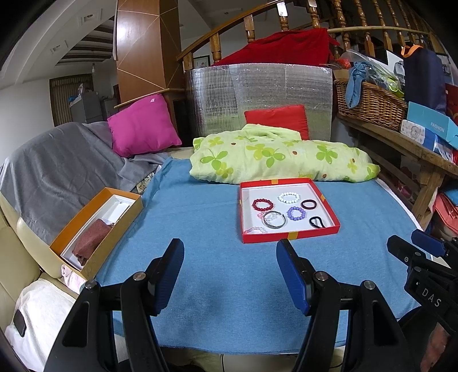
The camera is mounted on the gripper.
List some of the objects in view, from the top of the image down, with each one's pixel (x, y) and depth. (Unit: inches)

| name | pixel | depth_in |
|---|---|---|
| red pillow | [293, 117] | 39.8 |
| magenta pillow | [146, 126] | 32.0 |
| green floral quilt | [253, 152] | 25.4 |
| red box | [248, 191] | 24.3 |
| orange cardboard box | [120, 208] | 22.8 |
| brown cloth | [88, 241] | 15.4 |

